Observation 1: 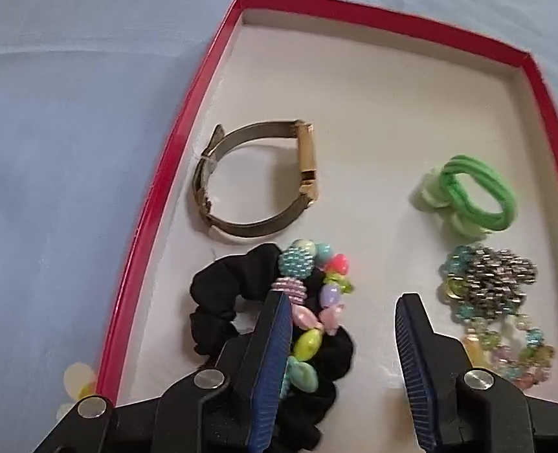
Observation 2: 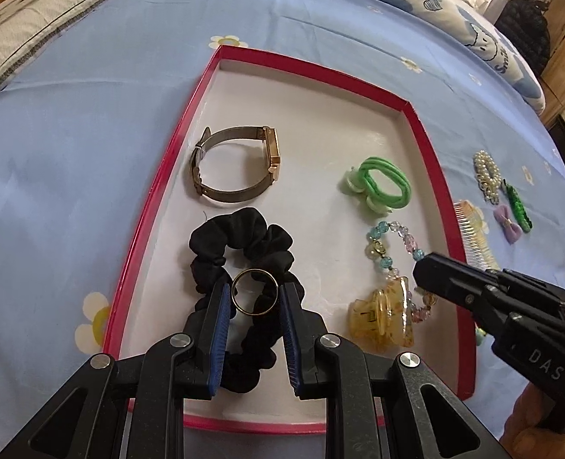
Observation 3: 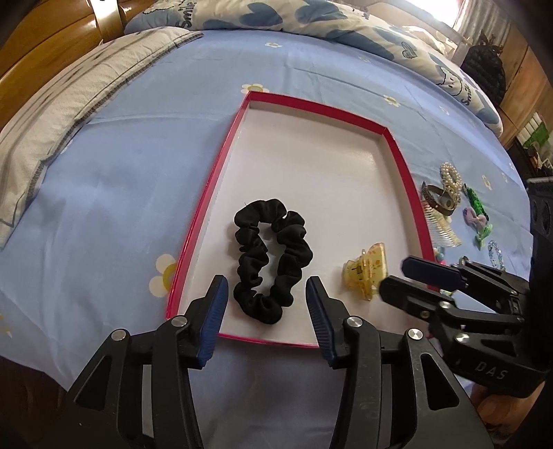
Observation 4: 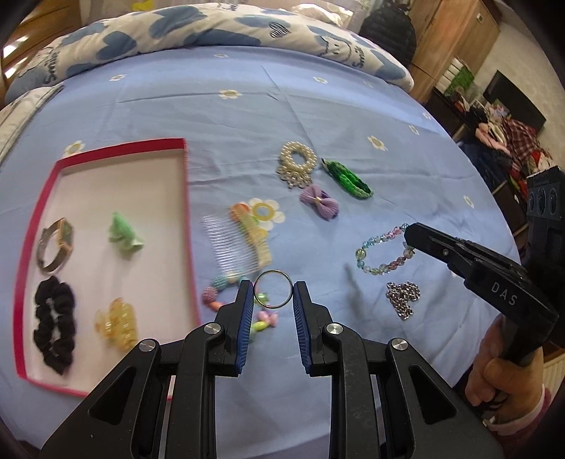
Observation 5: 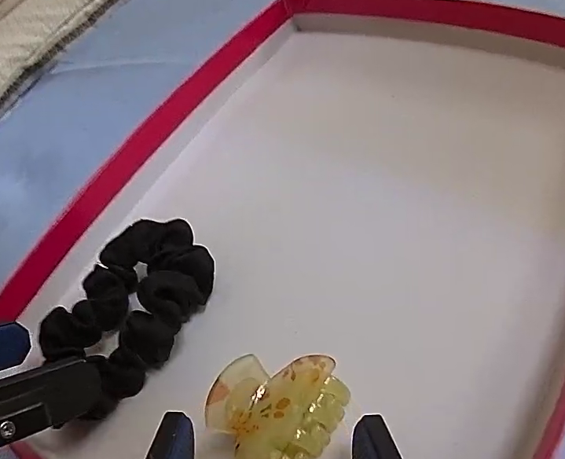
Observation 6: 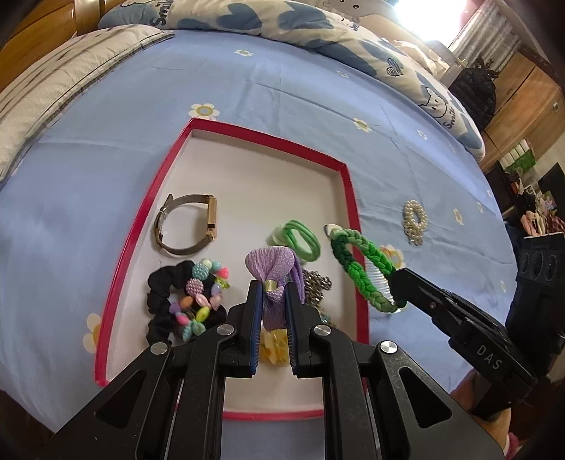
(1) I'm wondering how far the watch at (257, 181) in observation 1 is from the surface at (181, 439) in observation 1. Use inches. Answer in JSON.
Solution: {"result_in": 5.7}
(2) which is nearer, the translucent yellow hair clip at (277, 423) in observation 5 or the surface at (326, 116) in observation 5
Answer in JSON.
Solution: {"result": "translucent yellow hair clip at (277, 423) in observation 5"}
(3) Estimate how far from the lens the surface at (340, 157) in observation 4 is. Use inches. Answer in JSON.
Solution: {"result_in": 13.5}
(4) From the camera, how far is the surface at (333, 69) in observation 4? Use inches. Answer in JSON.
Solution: {"result_in": 26.0}
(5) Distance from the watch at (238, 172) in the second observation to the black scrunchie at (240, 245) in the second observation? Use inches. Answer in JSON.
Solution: {"result_in": 2.4}
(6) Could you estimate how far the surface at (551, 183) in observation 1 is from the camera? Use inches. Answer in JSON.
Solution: {"result_in": 7.7}
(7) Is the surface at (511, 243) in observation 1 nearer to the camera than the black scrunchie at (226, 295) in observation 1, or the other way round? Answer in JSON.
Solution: {"result": "black scrunchie at (226, 295) in observation 1"}
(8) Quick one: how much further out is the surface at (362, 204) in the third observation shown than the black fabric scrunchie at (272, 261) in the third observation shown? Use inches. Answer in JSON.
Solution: {"result_in": 1.9}
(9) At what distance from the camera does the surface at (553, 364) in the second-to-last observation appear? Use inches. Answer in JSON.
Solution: {"result_in": 5.1}
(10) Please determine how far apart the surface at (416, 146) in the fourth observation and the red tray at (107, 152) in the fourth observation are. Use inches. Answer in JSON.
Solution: {"result_in": 27.3}
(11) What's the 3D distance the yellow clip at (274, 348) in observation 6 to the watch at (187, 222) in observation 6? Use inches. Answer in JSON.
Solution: {"result_in": 5.3}
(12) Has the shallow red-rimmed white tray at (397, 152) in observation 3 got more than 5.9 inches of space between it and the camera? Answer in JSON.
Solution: {"result": true}
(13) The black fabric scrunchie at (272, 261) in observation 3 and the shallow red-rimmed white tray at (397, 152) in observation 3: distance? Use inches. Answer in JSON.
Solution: {"result_in": 8.9}
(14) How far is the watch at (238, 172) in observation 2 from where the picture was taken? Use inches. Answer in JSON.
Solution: {"result_in": 7.0}
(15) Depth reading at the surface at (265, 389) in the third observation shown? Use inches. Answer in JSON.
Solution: {"result_in": 4.6}
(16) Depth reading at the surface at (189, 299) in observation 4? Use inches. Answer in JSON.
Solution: {"result_in": 7.0}
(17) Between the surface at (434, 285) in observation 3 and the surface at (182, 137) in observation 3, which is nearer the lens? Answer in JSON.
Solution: {"result": "surface at (434, 285) in observation 3"}
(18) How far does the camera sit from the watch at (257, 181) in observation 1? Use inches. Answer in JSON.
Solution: {"result_in": 7.7}
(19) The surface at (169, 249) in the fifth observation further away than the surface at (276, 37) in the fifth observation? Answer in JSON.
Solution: {"result": false}
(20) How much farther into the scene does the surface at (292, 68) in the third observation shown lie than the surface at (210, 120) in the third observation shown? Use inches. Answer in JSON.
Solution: {"result_in": 4.4}
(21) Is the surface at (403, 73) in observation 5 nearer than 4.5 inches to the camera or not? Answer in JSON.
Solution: {"result": false}
